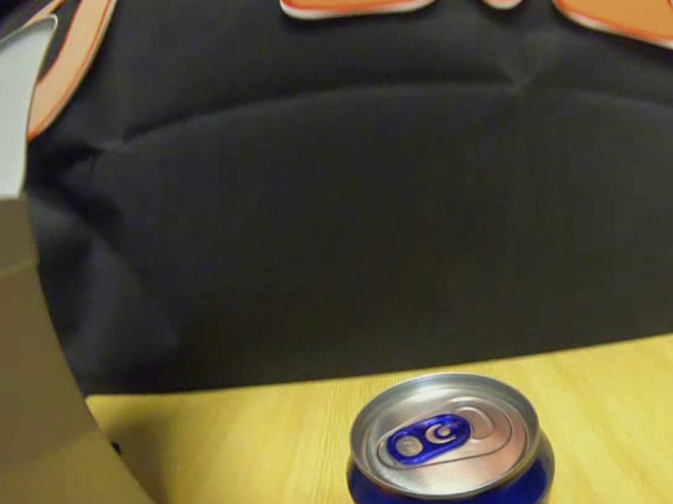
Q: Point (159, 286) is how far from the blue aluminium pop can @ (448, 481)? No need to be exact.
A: 15in or so.
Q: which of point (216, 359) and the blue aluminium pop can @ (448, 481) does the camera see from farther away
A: Point (216, 359) is farther.
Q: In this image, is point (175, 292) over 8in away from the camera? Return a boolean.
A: true
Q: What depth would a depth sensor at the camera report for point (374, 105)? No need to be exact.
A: It's 12in away.
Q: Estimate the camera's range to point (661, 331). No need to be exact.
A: About 15in from the camera.
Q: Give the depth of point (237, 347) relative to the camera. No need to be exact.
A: About 16in from the camera.
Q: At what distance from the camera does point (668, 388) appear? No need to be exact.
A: It's about 11in away.
